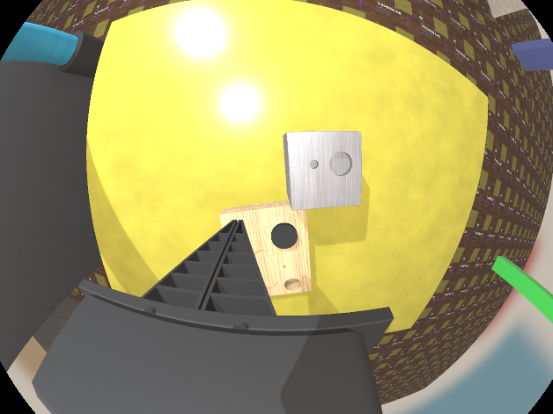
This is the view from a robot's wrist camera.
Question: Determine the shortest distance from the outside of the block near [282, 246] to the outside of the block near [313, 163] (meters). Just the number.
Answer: 0.009

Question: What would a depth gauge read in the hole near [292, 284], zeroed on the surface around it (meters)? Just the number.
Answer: 0.022

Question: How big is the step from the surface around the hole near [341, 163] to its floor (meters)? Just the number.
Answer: 0.006

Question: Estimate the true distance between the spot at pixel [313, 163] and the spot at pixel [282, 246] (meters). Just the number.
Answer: 0.113

